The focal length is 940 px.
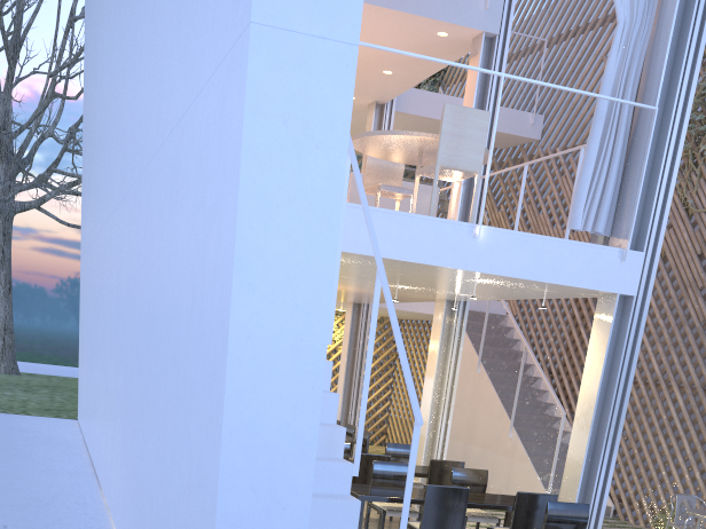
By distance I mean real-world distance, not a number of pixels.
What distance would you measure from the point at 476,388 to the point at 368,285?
218 cm

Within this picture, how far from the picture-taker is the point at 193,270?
2.37 metres

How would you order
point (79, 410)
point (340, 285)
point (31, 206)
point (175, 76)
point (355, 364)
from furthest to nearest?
point (31, 206) > point (79, 410) > point (355, 364) > point (340, 285) > point (175, 76)

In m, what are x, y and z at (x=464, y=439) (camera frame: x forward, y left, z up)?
(7.53, -0.88, -1.24)

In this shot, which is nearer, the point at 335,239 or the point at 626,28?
the point at 335,239

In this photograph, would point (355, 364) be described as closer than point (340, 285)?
No

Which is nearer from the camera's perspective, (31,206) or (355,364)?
(355,364)

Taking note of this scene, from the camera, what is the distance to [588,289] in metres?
4.22

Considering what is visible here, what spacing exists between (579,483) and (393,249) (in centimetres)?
128

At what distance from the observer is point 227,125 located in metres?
2.06

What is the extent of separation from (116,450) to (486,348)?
3982 millimetres

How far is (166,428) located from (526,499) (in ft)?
6.19

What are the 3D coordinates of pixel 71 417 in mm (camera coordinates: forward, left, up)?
(9266, 2677, -1313)

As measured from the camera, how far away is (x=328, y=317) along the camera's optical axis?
1927mm

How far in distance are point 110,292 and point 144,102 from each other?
5.28ft

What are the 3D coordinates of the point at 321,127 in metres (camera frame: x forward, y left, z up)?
(1.94, 0.06, 0.22)

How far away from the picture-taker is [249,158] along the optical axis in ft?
6.22

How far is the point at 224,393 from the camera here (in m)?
1.87

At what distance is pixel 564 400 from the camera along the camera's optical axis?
291 inches

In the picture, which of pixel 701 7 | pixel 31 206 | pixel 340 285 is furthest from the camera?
pixel 31 206

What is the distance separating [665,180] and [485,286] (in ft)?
2.83

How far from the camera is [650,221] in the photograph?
4291 mm

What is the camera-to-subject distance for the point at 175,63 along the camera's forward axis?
292 centimetres
